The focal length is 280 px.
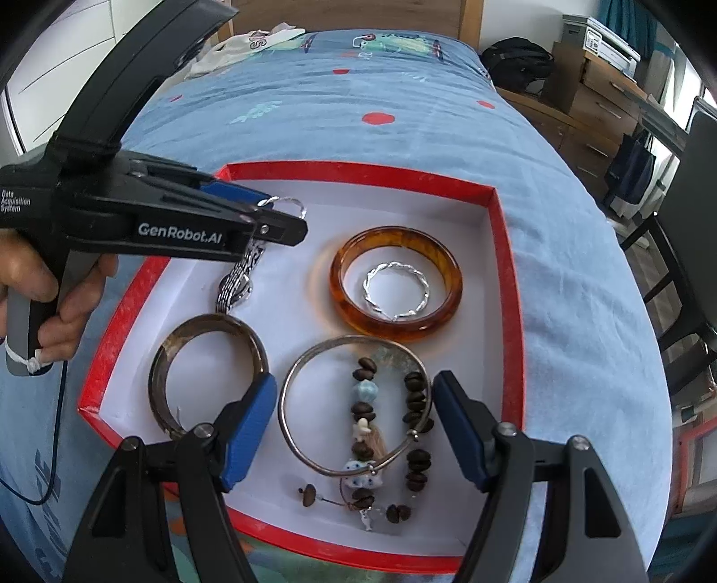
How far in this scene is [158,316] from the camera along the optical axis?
0.483 ft

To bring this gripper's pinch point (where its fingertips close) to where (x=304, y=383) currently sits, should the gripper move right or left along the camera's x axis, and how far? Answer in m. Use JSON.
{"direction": "left", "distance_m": 0.026}

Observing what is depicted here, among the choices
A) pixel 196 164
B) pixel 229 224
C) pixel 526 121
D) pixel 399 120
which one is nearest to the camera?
pixel 229 224

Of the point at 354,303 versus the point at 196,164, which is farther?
the point at 196,164

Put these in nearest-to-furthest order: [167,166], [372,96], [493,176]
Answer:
[167,166] → [493,176] → [372,96]

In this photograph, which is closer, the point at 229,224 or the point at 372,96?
the point at 229,224

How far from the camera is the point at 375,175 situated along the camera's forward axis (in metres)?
0.172

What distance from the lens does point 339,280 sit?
0.149 metres

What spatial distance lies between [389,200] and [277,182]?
0.283 ft

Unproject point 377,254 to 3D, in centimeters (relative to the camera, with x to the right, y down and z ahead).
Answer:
(1.4, -3.0, 16.9)

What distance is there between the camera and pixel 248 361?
0.136 m

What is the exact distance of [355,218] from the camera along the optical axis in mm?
190

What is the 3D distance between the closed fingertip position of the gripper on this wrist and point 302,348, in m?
0.032

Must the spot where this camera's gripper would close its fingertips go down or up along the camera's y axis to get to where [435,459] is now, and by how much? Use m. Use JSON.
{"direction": "down", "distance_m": 0.033}

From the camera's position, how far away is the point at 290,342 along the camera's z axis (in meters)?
0.142

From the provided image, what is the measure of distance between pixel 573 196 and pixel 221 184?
0.361 meters

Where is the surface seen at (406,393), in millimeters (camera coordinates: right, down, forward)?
(24, 43, 123)

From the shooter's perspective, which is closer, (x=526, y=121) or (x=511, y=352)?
(x=511, y=352)

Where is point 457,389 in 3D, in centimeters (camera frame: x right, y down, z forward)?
(3.8, 3.2, 9.4)

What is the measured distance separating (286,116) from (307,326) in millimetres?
334

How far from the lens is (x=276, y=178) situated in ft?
0.619

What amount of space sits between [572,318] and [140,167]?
27.3 centimetres

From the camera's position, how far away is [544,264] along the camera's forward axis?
0.162 m

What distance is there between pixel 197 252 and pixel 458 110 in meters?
0.465

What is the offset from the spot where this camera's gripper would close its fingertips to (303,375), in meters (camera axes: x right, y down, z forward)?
(-0.026, -0.001, 0.002)

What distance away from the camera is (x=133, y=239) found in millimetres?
65

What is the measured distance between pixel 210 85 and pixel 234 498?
97.5 cm
